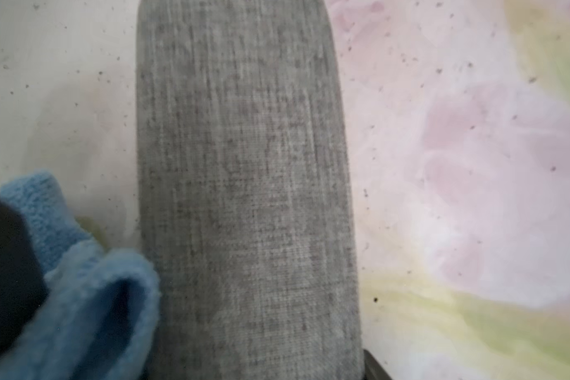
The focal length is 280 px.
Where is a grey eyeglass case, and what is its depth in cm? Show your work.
Location: (246, 205)
Edge pixels: (140, 223), (351, 211)
Span in the image = sqrt((351 - 140)^2 + (223 - 211)^2) = 211 px
Real span ≈ 5.6 cm
Depth = focal length * real span / span in the image = 280 * 5.6 / 211 = 7.4 cm
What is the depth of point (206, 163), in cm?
7.0
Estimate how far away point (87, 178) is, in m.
0.126
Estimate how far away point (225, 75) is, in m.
0.072
